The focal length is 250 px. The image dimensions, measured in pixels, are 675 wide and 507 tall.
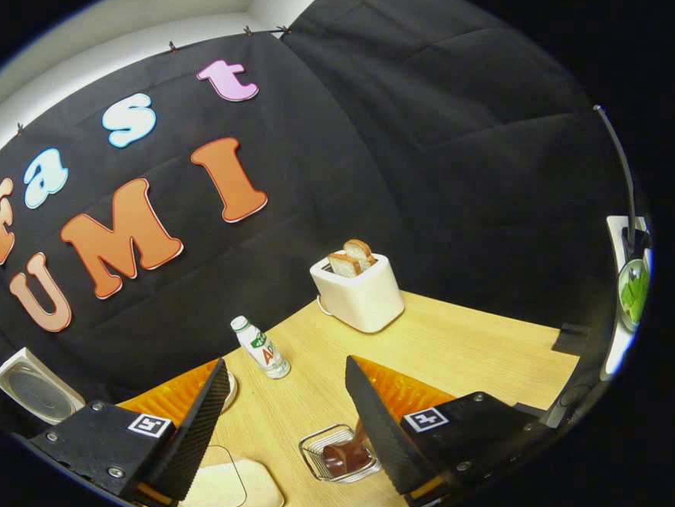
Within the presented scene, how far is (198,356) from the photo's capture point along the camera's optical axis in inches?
27.57

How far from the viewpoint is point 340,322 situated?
23.89 inches

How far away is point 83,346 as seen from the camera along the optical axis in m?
0.452

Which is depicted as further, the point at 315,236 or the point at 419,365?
the point at 315,236

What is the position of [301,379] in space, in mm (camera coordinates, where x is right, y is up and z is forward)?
(-64, -305, 462)

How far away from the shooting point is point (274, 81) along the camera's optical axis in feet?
2.415

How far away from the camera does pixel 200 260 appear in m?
0.679

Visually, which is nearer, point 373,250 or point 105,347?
point 105,347

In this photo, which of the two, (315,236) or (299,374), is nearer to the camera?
(299,374)

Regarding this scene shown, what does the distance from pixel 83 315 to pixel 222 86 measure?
1.094 meters

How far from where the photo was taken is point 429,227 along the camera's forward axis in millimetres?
913

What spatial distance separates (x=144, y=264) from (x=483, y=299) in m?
1.214

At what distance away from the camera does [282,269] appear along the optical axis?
83.1cm

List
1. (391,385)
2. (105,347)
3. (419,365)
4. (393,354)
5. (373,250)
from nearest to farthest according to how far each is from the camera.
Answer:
(391,385), (419,365), (393,354), (105,347), (373,250)

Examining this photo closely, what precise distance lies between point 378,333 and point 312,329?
0.637 feet

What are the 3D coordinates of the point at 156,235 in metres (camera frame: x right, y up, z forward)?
(-0.540, 0.064, 0.592)

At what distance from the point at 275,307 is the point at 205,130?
75.4 cm

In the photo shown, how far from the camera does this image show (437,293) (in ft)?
3.374

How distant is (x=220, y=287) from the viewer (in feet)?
2.372

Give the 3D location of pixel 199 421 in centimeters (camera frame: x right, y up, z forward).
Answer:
(-5.4, -8.5, 7.1)

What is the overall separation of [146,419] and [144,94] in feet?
3.348

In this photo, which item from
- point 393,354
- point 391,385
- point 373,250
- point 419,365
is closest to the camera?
point 391,385

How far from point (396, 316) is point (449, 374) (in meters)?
0.206
